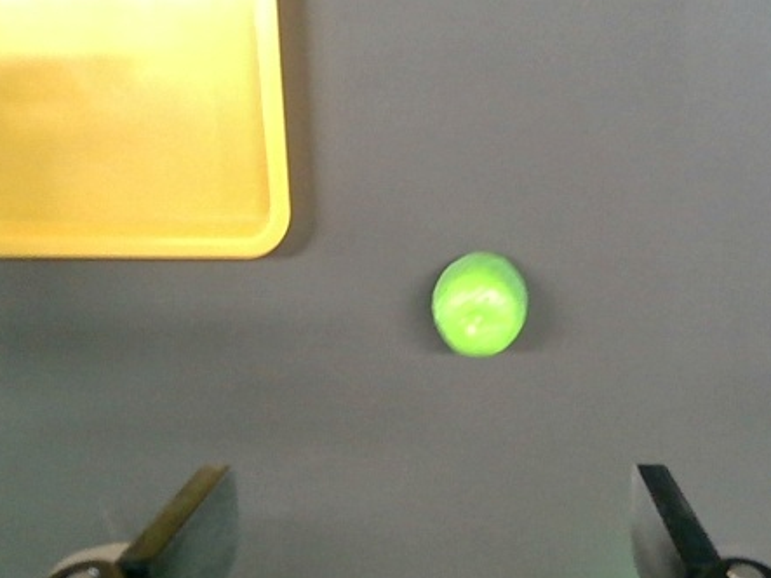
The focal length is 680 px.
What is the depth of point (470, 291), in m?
0.497
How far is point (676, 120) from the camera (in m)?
0.522
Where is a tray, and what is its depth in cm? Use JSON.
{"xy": [96, 75], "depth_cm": 52.7}
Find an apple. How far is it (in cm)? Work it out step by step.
Pixel: (479, 303)
Edge pixels: (479, 251), (479, 357)
Size in pixels = 357 − 251 = 106 px
Physical size ≈ 8.4 cm
Distance from the camera = focal length × physical size / size in pixels = 680 × 8.4 / 106 = 53.9 cm
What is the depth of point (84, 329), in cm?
58.1
